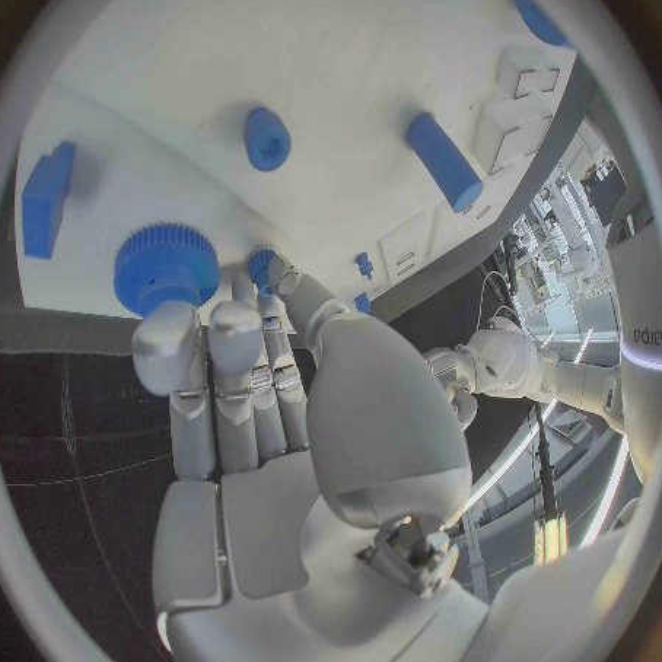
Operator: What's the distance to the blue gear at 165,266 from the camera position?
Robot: Close to 71mm.
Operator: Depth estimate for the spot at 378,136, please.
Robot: About 70mm from the camera.
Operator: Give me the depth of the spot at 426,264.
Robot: It's about 303mm away.
